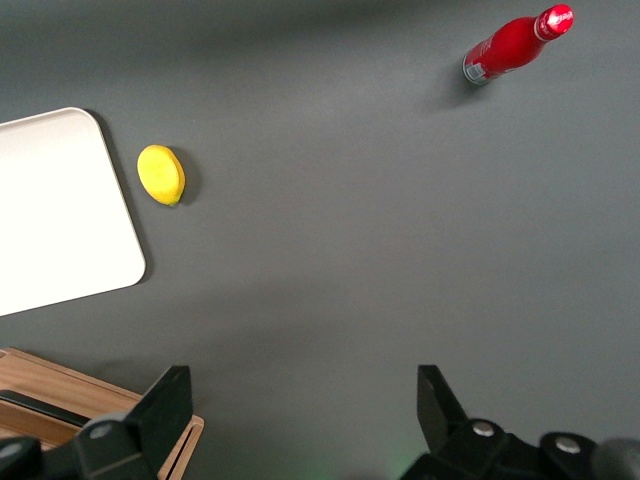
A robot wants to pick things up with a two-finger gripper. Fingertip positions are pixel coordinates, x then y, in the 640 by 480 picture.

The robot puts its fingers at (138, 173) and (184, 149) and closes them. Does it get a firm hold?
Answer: Yes

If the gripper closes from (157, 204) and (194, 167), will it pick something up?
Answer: Yes

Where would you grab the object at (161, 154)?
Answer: [[140, 184], [194, 163]]

